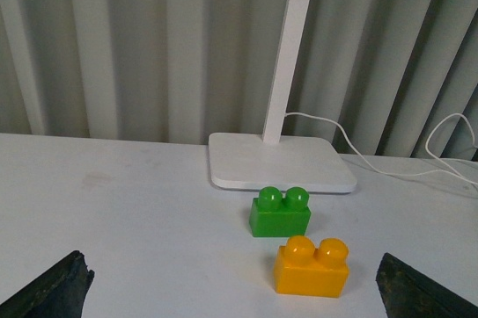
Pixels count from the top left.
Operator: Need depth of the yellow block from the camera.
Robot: 32.9 cm
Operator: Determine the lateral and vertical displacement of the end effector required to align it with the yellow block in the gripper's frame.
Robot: Right: 9.4 cm, down: 15.5 cm
